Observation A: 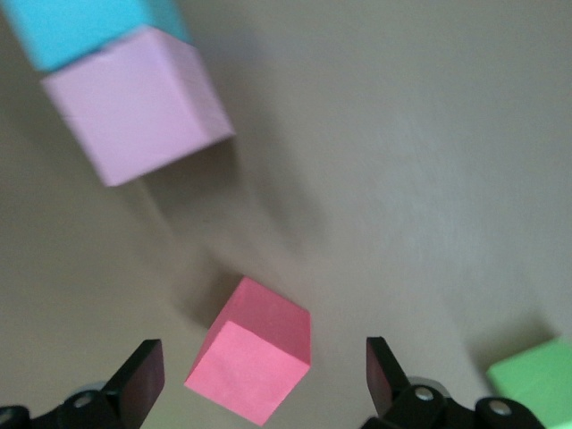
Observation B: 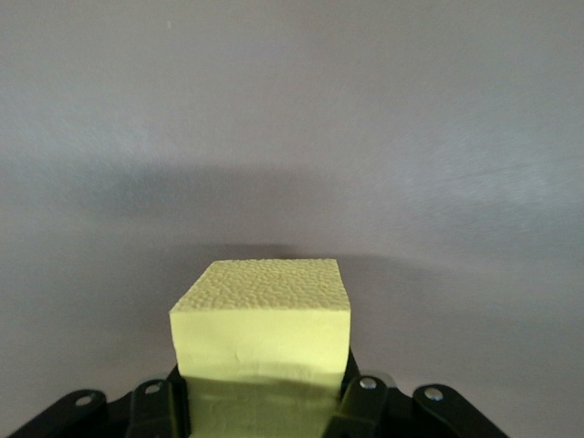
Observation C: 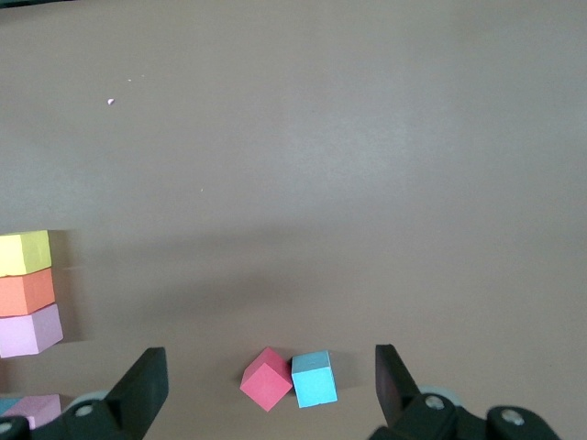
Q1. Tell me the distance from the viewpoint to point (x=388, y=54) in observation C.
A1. Estimated at 22 in.

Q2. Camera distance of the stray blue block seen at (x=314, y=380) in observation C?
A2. Somewhere near 22 in.

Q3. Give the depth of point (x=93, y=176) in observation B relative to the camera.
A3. 9 in, roughly.

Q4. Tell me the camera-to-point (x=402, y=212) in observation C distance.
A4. About 23 in.

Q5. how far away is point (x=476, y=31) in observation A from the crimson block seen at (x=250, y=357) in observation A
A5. Close to 9 in.

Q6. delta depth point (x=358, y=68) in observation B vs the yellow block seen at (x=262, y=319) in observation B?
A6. My estimate is 3 in.

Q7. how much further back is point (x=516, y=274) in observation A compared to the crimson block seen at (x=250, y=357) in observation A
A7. 2 in more distance.

